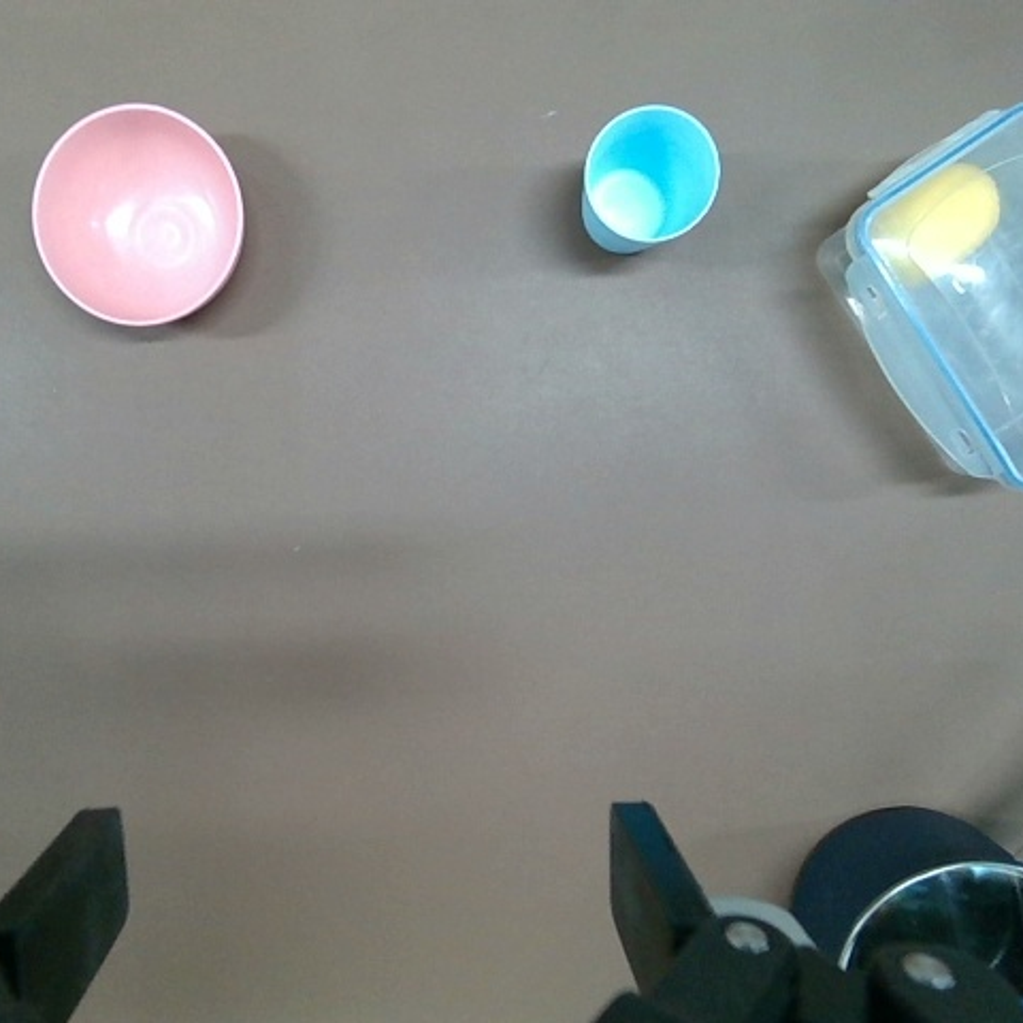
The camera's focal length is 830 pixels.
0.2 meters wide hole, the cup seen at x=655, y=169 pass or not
Yep.
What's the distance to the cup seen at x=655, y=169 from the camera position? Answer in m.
About 0.540 meters.
